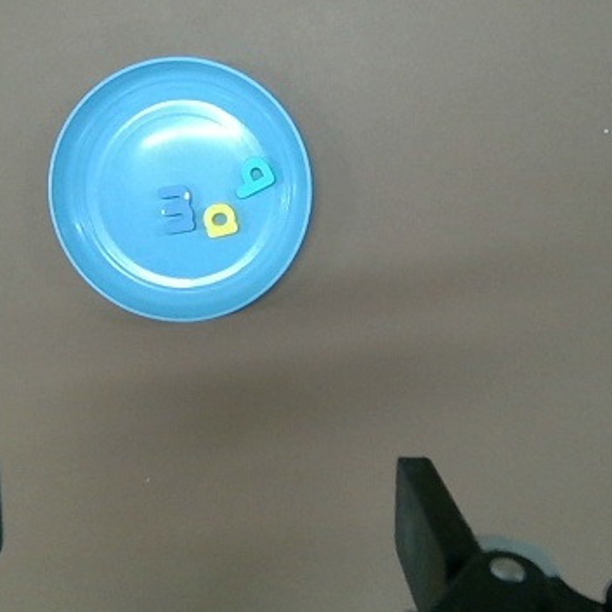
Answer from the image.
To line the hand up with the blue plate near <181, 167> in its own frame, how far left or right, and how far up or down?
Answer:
left: 38mm, up: 71mm
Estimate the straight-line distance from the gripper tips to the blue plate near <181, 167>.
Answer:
roughly 368mm
